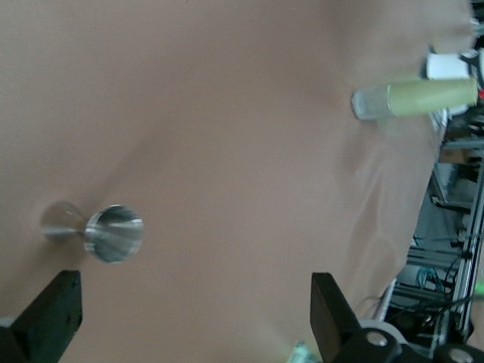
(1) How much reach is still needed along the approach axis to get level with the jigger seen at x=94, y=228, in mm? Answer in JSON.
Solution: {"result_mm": 159}
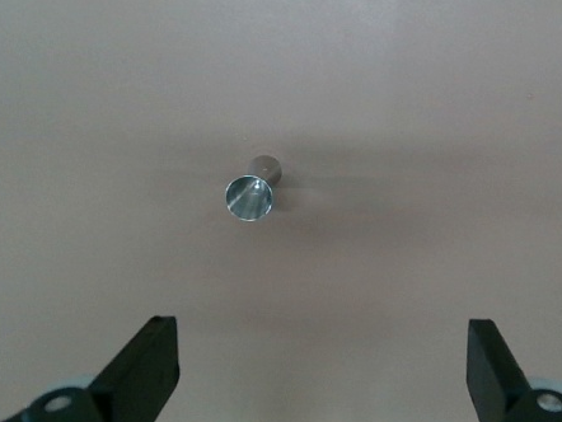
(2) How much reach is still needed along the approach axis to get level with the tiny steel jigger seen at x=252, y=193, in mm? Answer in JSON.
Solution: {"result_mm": 341}
